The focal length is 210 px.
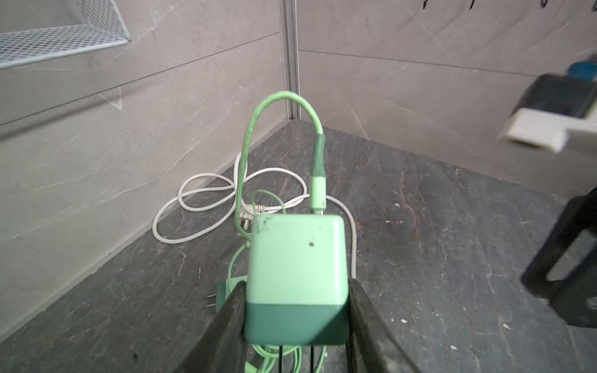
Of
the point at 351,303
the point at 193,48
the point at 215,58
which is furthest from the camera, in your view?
the point at 215,58

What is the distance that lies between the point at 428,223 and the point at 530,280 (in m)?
0.224

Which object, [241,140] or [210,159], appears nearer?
[210,159]

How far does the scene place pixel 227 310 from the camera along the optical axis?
0.244 ft

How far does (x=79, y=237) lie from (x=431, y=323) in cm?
54.9

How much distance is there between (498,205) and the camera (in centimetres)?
40.1

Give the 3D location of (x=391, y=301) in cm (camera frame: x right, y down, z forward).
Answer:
(13.2, 16.5, 29.5)

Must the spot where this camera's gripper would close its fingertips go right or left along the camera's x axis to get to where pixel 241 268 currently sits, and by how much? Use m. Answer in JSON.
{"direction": "left", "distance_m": 0.092}

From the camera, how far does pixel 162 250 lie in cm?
36.9

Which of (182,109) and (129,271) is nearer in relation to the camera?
(129,271)

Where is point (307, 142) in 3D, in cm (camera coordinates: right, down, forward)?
(2.7, -9.0, 58.9)

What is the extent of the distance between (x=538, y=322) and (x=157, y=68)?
2.181ft

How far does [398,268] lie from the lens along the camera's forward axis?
0.327m

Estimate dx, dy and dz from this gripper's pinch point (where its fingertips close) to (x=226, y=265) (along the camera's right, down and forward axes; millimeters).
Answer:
(-118, 87, 250)

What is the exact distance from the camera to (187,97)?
423mm

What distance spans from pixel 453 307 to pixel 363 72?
503mm

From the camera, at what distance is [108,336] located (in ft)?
0.926

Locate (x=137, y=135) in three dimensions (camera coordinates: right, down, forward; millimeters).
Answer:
(-286, -68, 372)

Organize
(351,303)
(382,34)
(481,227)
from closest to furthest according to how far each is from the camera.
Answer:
1. (351,303)
2. (481,227)
3. (382,34)

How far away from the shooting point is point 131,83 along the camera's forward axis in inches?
13.44

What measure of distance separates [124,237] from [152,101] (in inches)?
9.74

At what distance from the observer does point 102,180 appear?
1.140ft

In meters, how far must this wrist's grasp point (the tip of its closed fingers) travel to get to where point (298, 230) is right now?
0.031

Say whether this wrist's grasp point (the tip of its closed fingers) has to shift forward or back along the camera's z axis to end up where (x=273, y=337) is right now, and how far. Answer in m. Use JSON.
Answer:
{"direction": "back", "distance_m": 0.018}

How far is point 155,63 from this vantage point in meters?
0.361

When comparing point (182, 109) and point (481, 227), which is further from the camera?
point (182, 109)

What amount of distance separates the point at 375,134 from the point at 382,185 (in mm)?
224
